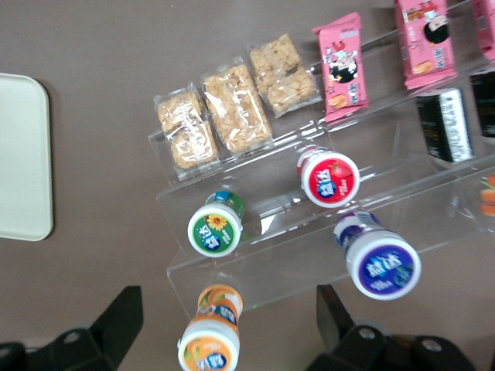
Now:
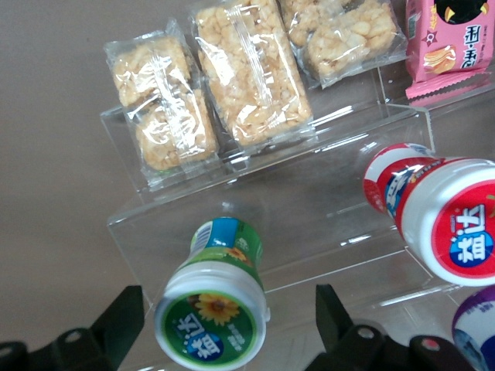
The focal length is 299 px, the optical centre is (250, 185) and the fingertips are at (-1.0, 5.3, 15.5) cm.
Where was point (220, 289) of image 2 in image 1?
[217, 212]
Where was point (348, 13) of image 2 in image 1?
[288, 77]
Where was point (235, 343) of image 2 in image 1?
[225, 240]
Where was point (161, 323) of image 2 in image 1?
[191, 230]
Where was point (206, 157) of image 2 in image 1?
[212, 159]
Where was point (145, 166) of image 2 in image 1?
[176, 165]
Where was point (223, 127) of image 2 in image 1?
[221, 142]
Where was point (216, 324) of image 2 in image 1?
[217, 230]
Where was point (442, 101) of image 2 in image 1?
[340, 123]
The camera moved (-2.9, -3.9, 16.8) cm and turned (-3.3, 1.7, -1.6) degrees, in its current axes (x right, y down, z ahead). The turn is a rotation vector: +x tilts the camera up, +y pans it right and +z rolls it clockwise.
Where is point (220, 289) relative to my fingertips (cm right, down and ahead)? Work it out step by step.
Same point in image 1: (217, 212)
Lens distortion: small
Without the rotation = (217, 212) rotated by (3.3, -1.7, 1.6) degrees = (208, 194)
Shift in y = 194 - 289 = -95 px
Pixels from centre = 194 - 185 = 9 px
Depth = (focal length * move down - pixels from centre * move ahead) / shift = (299 * (-3.9) - 9 * 16.8) / (-95) = (-1166.1 - 151.2) / (-95) = -1317.3 / (-95) = 13.9 cm
Right of the camera = (x - centre x) * depth / focal length = (220 - 250) * 13.9 / 299 = -1.4 cm
Down from the camera = (y - centre y) * depth / focal length = (289 - 185) * 13.9 / 299 = 4.8 cm
From the fingertips = (right, down, depth) - fingertips = (-1.4, 4.8, 13.9) - (-1.0, 5.3, 15.5) = (-0.4, -0.5, -1.6) cm
Between the fingers? yes
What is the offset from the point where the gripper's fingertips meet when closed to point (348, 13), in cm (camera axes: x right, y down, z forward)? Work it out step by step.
Same point in image 1: (288, 77)
Lens distortion: small
Without the rotation = (288, 77) rotated by (3.3, -1.7, 1.6) degrees = (283, 59)
Shift in x = 283 - 348 = -65 px
Pixels from centre = 283 - 250 = 33 px
Depth = (focal length * move right - pixels from centre * move ahead) / shift = (299 * (-2.9) - 33 * 16.8) / (-65) = (-867.1 - 554.4) / (-65) = -1421.5 / (-65) = 21.9 cm
Right of the camera: about 7.2 cm
Down from the camera: about -12.8 cm
From the fingertips = (right, down, depth) - fingertips = (7.2, -12.8, 21.9) - (-1.0, 5.3, 15.5) = (8.2, -18.1, 6.4) cm
Between the fingers? no
